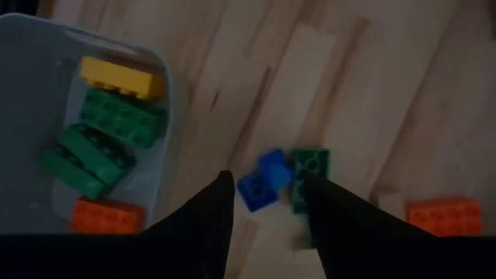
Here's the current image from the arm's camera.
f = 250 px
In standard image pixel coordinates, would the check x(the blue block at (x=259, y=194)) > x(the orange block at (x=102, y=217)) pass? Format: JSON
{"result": "yes"}
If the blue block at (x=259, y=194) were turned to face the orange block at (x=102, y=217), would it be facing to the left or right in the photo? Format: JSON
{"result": "left"}
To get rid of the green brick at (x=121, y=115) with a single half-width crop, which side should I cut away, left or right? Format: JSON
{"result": "left"}
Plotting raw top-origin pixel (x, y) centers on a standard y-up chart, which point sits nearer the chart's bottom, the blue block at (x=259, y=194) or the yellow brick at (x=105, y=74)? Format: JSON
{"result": "the yellow brick"}
